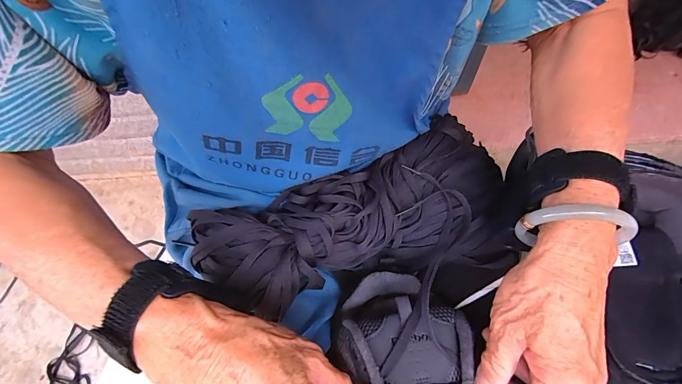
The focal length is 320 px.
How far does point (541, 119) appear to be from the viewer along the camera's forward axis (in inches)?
10.32

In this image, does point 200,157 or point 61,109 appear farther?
point 200,157

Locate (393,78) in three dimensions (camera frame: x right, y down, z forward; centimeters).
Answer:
(4.3, -9.2, 26.2)

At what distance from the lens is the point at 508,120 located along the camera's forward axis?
924 mm

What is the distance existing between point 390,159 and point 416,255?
10.1 cm

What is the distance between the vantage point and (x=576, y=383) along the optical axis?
7.05 inches

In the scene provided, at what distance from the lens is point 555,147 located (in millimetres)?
239

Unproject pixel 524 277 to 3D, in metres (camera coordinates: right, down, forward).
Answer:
(0.116, 0.054, 0.204)

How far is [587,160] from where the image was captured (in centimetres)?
21.5

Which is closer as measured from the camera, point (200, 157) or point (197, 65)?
point (197, 65)

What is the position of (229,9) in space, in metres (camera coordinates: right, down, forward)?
(-0.060, -0.098, 0.174)

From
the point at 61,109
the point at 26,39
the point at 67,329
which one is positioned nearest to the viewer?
the point at 26,39

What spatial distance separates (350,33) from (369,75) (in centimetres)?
3.9

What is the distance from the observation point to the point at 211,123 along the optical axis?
0.241m

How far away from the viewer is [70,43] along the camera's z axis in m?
0.195

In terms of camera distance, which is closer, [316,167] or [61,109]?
[61,109]

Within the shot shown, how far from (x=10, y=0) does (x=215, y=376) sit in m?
0.221

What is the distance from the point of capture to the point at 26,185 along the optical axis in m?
0.201

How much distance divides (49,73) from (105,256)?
11.5 centimetres

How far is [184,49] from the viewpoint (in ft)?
0.632

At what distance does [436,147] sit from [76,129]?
30.9 centimetres

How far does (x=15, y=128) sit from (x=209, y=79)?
0.390ft

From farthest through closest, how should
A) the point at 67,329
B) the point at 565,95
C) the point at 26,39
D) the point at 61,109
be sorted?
the point at 67,329 > the point at 565,95 > the point at 61,109 > the point at 26,39
